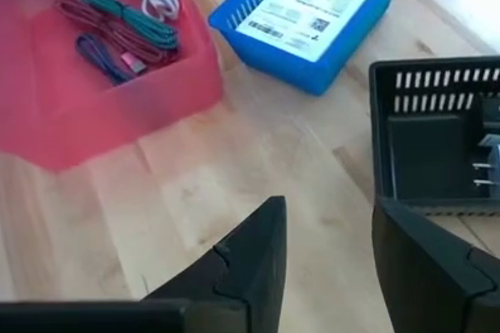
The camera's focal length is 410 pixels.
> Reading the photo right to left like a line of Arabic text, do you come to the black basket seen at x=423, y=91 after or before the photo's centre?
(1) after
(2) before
2
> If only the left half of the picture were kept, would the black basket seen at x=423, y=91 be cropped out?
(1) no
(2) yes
2
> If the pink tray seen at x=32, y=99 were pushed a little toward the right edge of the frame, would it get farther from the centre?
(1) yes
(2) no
2
